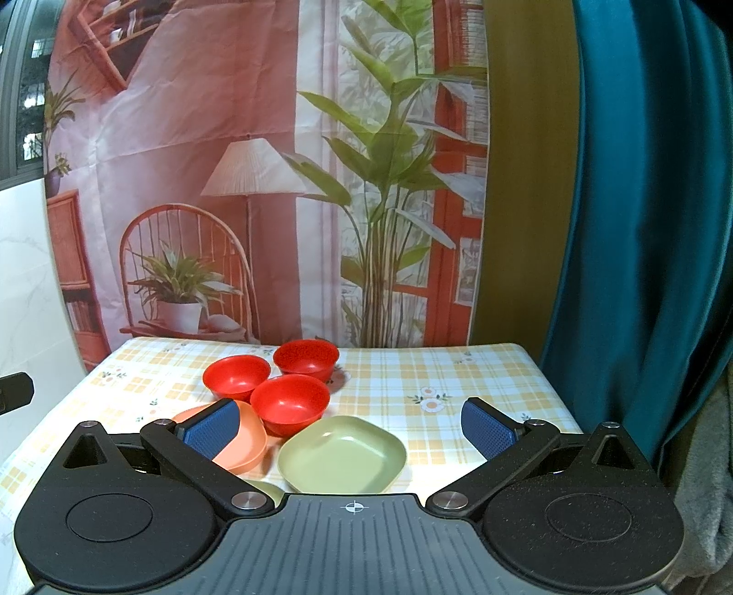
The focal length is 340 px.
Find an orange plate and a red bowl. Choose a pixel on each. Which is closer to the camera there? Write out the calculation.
Orange plate: at (248, 436), depth ≈ 48.0 cm
Red bowl: at (314, 358), depth ≈ 65.3 cm
Compare the depths: 48.0 < 65.3
Closer to the camera: orange plate
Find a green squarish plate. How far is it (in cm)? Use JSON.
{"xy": [347, 455], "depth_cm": 45.0}
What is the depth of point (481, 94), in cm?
55.3
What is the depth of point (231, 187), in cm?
68.7
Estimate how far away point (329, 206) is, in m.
0.692
